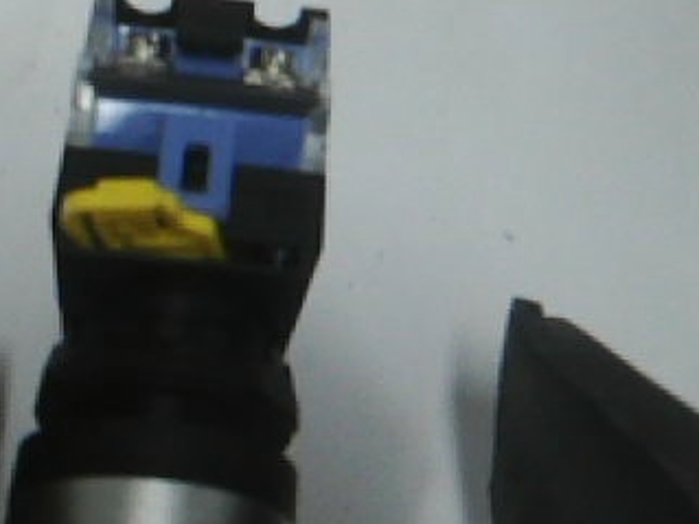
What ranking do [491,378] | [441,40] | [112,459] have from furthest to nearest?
[441,40] → [491,378] → [112,459]

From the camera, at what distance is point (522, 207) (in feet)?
0.542

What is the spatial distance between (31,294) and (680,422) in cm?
8.7

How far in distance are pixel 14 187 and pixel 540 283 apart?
77 mm

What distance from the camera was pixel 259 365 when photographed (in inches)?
4.12

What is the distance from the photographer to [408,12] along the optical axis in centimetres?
17.9

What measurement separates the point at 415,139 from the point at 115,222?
75mm

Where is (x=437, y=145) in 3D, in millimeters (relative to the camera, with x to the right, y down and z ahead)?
(14, -18, 168)

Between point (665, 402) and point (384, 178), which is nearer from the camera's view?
point (665, 402)

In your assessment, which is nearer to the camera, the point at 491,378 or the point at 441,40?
the point at 491,378

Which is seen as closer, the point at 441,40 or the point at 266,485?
the point at 266,485

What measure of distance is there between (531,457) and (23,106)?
0.091 meters

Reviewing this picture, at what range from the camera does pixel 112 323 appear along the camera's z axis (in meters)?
0.106

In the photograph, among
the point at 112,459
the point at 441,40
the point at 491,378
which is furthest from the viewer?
the point at 441,40

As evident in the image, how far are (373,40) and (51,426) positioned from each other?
9.7 cm

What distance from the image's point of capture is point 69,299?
10.8 cm

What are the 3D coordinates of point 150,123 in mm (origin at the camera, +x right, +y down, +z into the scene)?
(-21, -14, 109)

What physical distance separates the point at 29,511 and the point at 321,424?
55 mm

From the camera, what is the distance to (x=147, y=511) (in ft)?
0.302

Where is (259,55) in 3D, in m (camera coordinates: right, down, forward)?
(-0.010, -0.023, 0.117)

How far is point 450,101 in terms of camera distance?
172mm

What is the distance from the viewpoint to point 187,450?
9.5 cm

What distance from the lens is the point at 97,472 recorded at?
9.4 cm
